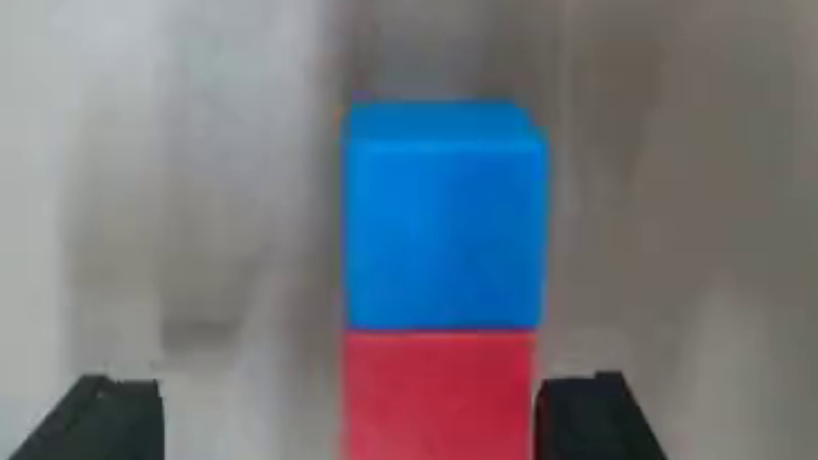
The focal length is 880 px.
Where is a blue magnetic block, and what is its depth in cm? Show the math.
Pixel: (447, 177)
Opposite edges: (345, 216), (546, 216)
Apparent span = 546 − 345 = 201 px
Physical span ≈ 3.5 cm
Depth = focal length × physical span / apparent span = 880 × 3.5 / 201 = 15.3 cm
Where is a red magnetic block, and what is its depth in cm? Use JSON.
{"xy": [433, 402], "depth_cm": 15.5}
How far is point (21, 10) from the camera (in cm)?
17.8
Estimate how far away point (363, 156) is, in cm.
14.9
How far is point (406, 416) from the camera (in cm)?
15.5
